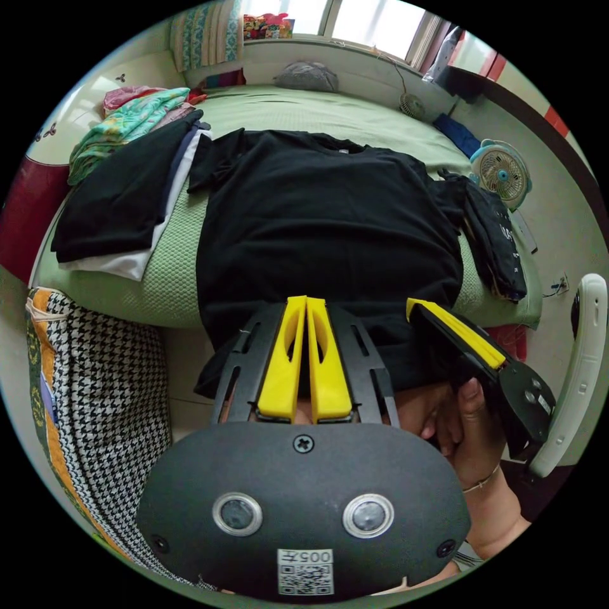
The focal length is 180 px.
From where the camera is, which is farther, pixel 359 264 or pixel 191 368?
pixel 191 368

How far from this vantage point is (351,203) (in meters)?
0.27

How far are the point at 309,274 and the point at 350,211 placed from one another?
0.14 metres

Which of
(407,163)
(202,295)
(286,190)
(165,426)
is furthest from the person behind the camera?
(165,426)

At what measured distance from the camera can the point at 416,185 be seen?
0.30 meters

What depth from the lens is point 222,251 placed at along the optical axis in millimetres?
238

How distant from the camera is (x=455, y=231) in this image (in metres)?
0.29

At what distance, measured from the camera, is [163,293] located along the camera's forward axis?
0.23 metres

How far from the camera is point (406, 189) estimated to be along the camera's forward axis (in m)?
0.30

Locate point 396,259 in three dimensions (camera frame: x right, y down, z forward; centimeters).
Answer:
(14.5, -8.0, 25.9)

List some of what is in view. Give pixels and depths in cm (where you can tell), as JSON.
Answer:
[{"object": "black t-shirt", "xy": [330, 216], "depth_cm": 26.1}, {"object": "small fan", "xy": [501, 174]}, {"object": "houndstooth bag", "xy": [108, 393]}, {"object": "dark printed garment", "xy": [498, 241]}, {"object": "green bed", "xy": [317, 114]}]

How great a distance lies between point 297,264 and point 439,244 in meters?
0.28

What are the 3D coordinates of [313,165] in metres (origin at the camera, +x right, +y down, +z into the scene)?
(0.015, -0.283, 0.283)

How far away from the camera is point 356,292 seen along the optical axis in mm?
248

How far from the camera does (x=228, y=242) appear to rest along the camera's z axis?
0.24 meters

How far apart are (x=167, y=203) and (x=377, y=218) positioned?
1.229 feet

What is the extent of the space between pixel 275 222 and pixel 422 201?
321 millimetres

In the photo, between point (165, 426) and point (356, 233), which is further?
point (165, 426)
